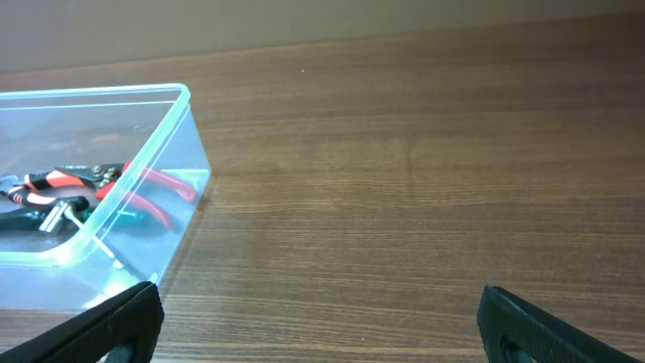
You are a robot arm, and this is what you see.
<question>How far should the end effector advance along its axis to be level with the container at (88, 126)? Tell me briefly.</question>
<answer>Still 10.8in.</answer>
<question>How far laterally do the gripper fingers have to travel to be aligned with the container at (88, 126)? Answer in a sentence.</question>
<answer>It's 10.1in to the left.</answer>
